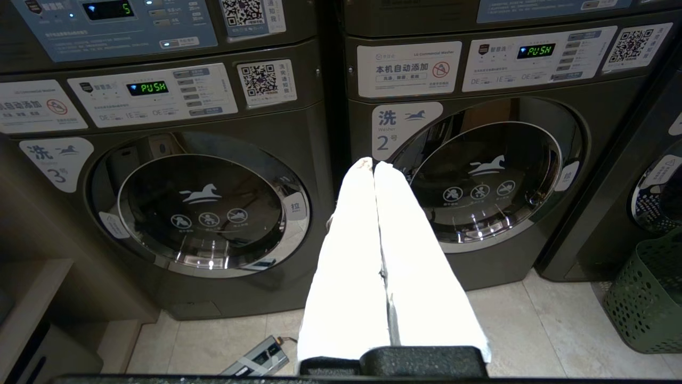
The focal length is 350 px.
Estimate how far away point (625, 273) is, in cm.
111.2
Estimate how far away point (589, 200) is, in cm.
103.0
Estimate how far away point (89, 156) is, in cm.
73.9
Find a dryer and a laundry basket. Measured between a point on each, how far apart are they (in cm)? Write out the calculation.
Dryer: at (176, 144), depth ≈ 74.6 cm
Laundry basket: at (642, 300), depth ≈ 105.8 cm
Gap across the image ≈ 134.5 cm
Depth gap = 105.8 - 74.6 = 31.2 cm
Distance = √(gap across the image² + depth gap²) = √(134.5² + 31.2²) = 138.1 cm
